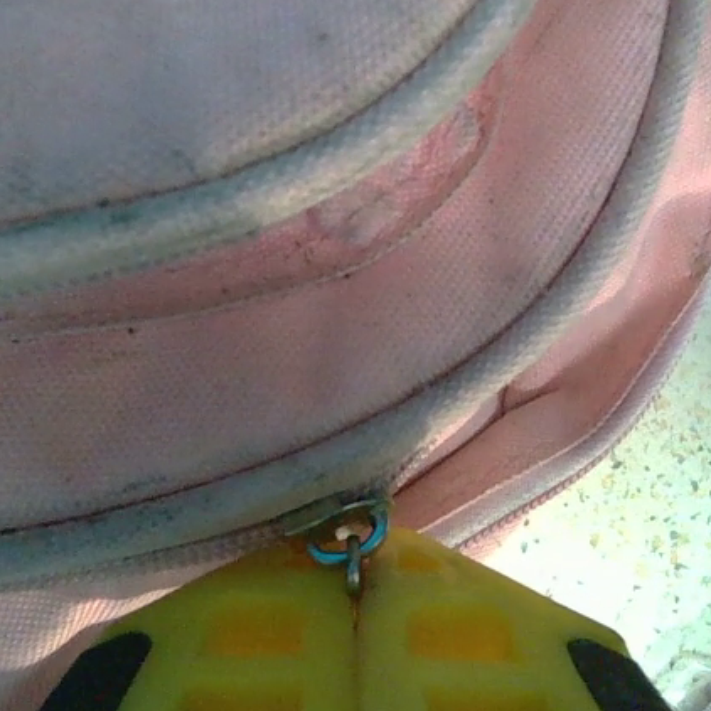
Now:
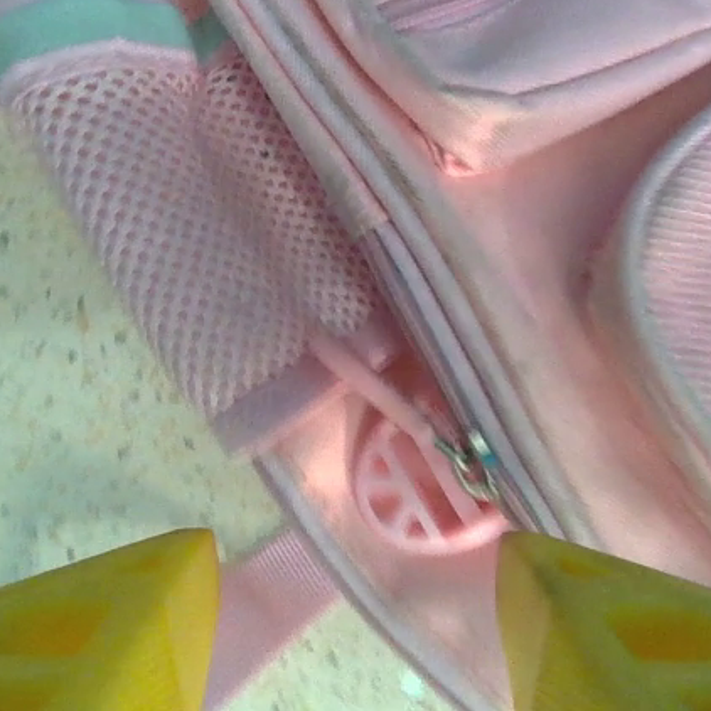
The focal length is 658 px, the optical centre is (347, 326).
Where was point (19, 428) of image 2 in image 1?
out of view
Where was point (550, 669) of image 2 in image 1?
on the gripper
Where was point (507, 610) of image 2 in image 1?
on the gripper
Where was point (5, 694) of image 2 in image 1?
on the gripper
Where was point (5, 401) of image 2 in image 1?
out of view
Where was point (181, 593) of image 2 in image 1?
on the gripper
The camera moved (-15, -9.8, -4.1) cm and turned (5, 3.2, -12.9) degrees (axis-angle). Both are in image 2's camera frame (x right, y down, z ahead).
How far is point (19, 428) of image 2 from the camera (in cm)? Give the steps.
Same point in image 1: out of view, so can't triangulate
Estimated depth ~ 17.0 cm
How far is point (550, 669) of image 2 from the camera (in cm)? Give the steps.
Same point in image 1: it moves with the camera, so can't triangulate
Estimated depth ~ 7.0 cm
